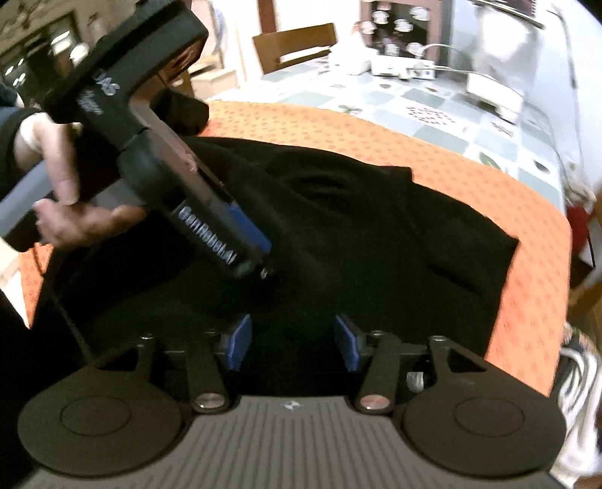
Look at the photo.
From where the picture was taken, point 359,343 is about 0.089 metres away.
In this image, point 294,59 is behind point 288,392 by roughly 0.645 metres.
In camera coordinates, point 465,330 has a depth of 0.168 metres.
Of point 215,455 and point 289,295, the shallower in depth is point 215,455.
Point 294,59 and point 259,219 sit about 0.857 metres from each other.
